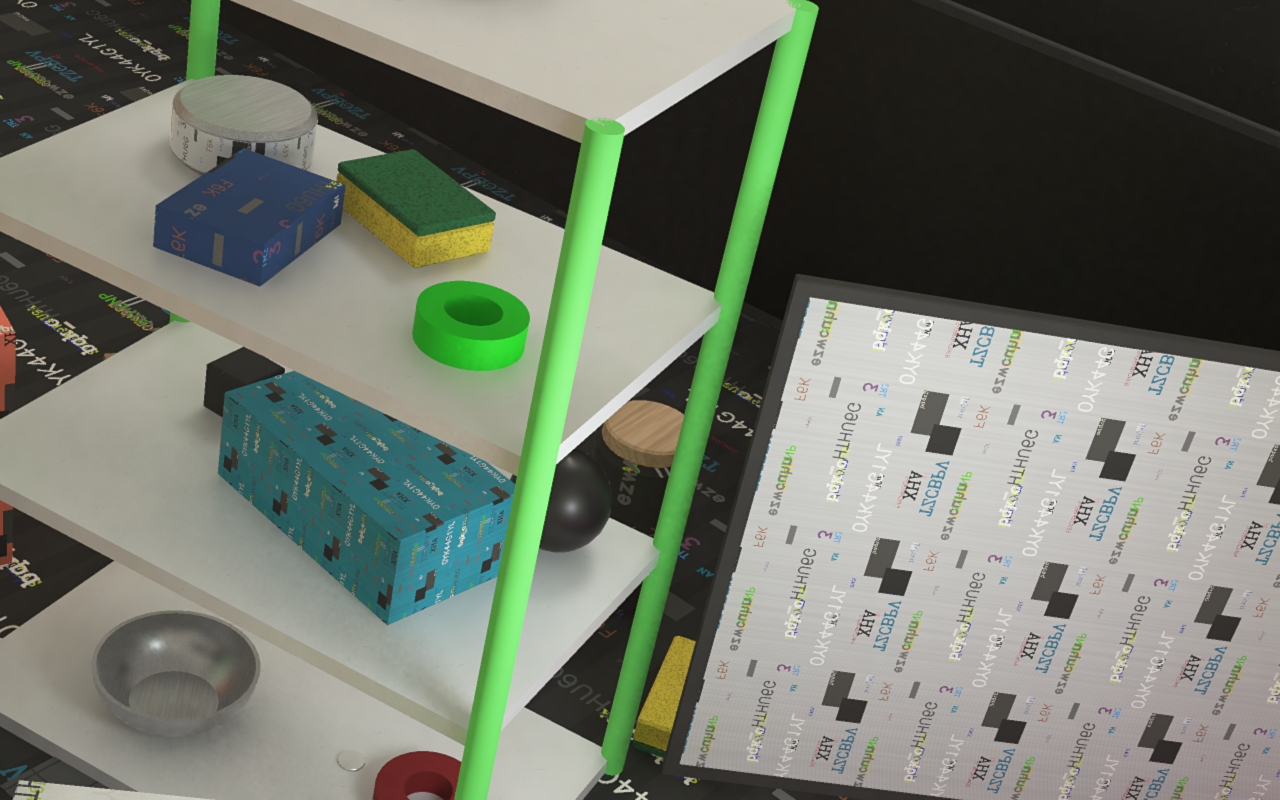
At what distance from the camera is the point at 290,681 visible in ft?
4.24

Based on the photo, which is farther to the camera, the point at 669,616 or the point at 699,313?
the point at 669,616

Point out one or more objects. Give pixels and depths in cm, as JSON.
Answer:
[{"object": "can", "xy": [241, 122], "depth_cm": 109.1}, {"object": "box", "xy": [365, 493], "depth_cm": 107.6}]

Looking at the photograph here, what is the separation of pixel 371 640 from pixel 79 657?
31.0cm

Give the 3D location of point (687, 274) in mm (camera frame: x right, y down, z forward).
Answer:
(49, -129, 1914)

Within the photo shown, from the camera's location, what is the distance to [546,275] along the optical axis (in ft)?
3.54

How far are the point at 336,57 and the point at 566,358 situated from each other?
134.7cm

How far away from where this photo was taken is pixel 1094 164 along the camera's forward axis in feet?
4.67

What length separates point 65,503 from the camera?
111.5 cm

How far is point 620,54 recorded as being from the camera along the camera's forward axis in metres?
0.90

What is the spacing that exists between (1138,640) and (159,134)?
2.206 ft

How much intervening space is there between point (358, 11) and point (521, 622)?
31.9cm

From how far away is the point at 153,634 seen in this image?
50.06 inches

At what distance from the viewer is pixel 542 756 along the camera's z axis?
1.28 metres

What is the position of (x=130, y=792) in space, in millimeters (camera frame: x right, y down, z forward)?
(-299, 230, 1096)

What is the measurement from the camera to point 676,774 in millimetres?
1195

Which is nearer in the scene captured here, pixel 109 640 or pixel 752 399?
pixel 109 640

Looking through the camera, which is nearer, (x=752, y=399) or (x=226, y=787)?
(x=226, y=787)
